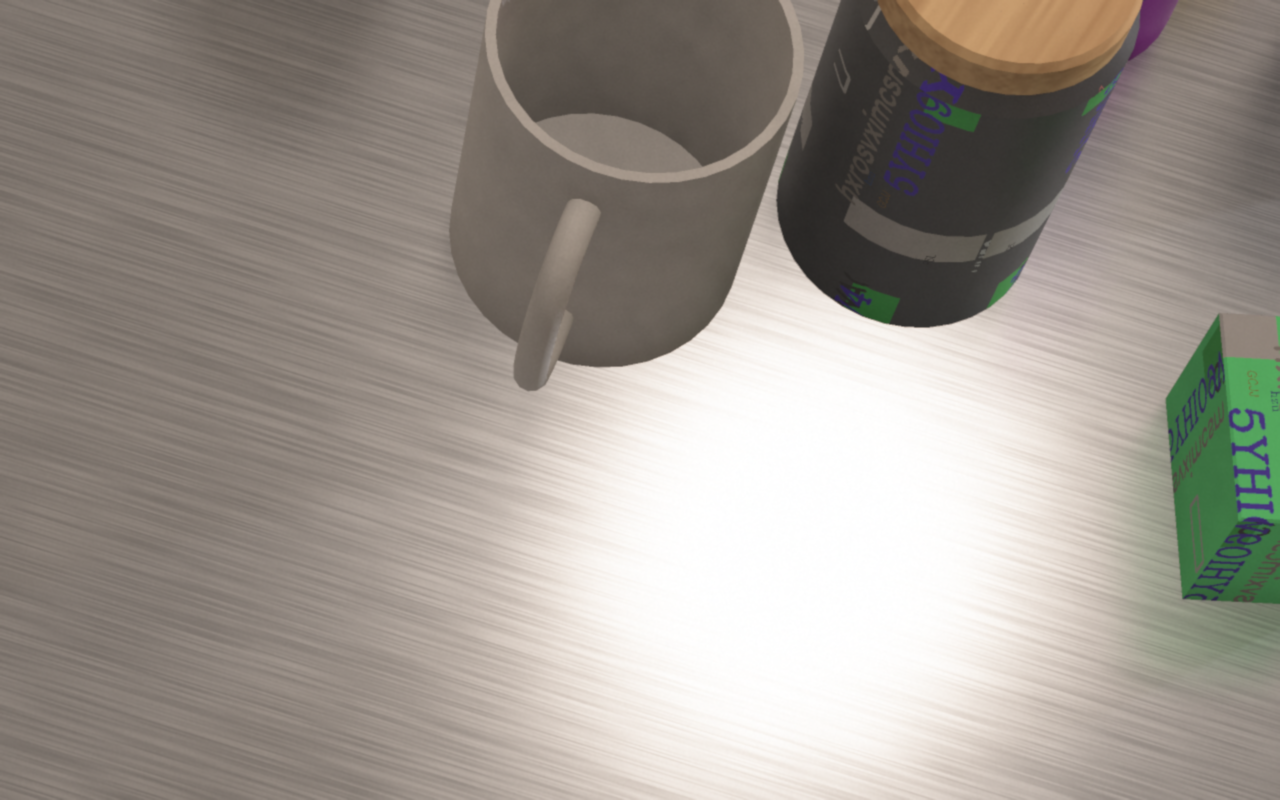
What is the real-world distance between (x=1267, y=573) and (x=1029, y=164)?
0.145 meters

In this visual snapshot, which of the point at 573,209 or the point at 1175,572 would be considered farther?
the point at 1175,572

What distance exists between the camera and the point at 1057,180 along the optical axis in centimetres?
97.9

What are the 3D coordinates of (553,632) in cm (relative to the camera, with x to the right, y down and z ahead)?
(-2.5, 6.7, 98.3)

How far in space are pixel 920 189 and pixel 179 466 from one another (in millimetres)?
229

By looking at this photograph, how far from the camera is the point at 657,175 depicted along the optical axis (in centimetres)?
92.5

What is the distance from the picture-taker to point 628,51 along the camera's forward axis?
1024mm

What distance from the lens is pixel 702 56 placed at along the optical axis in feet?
3.318

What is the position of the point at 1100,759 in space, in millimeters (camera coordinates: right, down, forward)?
(134, 104, 989)

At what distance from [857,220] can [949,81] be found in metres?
0.081

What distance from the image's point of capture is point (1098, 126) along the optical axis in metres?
1.086

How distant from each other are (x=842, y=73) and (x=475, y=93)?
0.340ft

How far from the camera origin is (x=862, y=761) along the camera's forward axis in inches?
38.51

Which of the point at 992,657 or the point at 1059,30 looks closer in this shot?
the point at 1059,30

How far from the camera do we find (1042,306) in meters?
1.053

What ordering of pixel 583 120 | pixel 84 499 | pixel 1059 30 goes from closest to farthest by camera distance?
pixel 1059 30
pixel 84 499
pixel 583 120

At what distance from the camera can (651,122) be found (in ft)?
3.460
